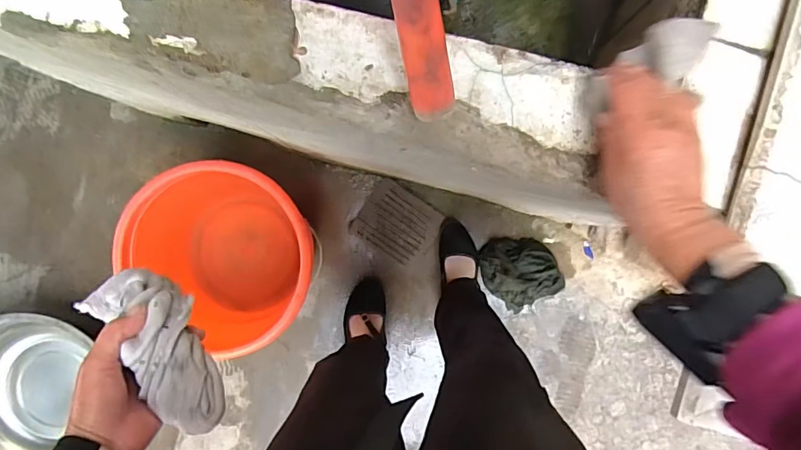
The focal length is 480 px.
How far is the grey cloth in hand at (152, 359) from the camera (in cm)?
39.8
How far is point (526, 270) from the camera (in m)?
1.049
